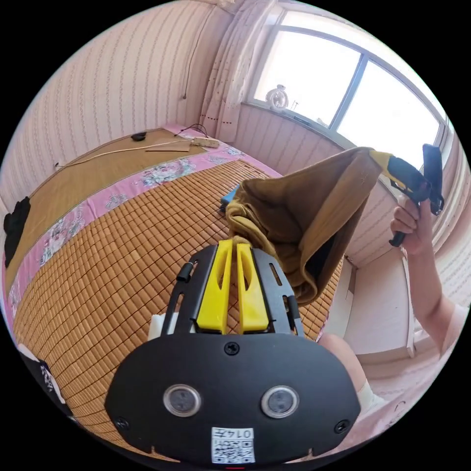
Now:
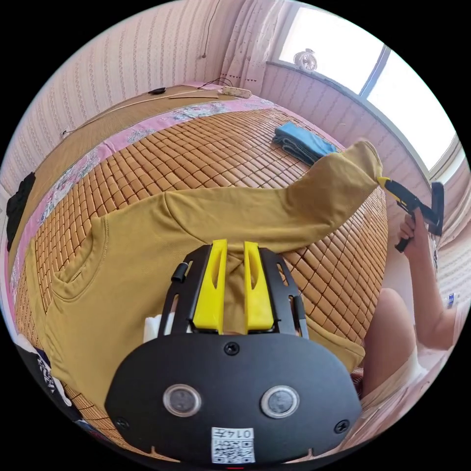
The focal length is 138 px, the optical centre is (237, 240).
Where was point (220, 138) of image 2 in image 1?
[174, 211]
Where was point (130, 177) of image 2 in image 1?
[107, 250]
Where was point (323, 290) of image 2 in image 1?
hidden
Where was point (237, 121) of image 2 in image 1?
[195, 186]
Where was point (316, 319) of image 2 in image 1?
hidden
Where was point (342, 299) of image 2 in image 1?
hidden
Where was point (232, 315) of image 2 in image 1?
hidden
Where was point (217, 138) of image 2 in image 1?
[171, 211]
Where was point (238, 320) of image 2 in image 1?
hidden
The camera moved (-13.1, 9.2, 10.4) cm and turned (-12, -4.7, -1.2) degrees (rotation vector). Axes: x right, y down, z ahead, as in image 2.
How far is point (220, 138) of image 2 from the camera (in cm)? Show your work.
In image 1: (174, 211)
Lens distortion: too large to triangulate
Depth by eye ≈ 32.6 cm
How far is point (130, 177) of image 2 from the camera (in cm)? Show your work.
In image 1: (107, 250)
Lens distortion: too large to triangulate
Depth by eye ≈ 22.9 cm
